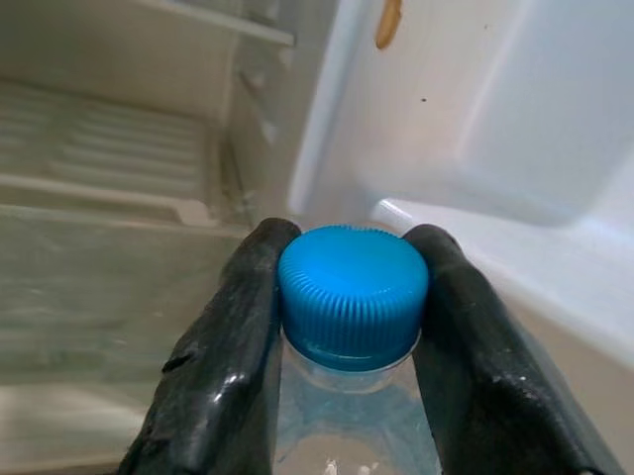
- the blue cap at <354, 291> camera range: 0.07 metres
- depth offset the point at <363, 47> relative to the point at <383, 363>: 0.11 metres
- the point at <210, 86> camera depth: 0.52 metres
- depth separation the point at <172, 383> to the point at <21, 452>: 0.30 metres
- line length the blue cap at <354, 291> to the point at <21, 452>: 0.44 metres
- viewer distance to the point at <432, 407>: 0.08 metres
- depth of the point at <431, 321>: 0.08 metres
